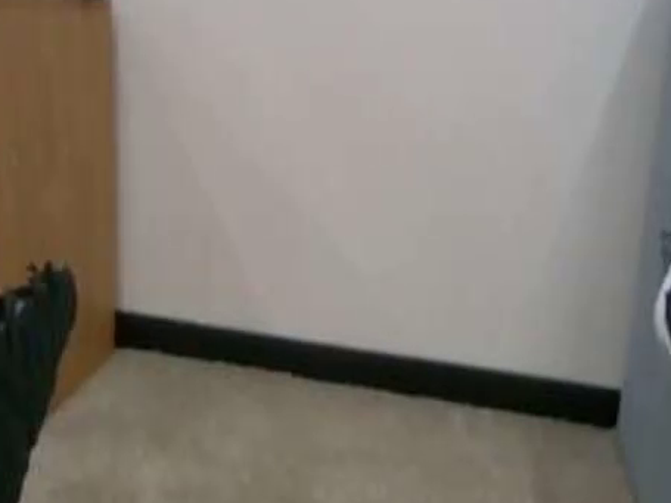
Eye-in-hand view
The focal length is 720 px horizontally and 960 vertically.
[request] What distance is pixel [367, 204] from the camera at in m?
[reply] Approximately 1.140 meters.
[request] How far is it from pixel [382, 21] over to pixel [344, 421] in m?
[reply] About 0.455 meters.
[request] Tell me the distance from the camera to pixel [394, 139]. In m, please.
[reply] Maybe 1.119 meters.
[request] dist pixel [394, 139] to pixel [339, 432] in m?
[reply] That's roughly 0.347 meters.
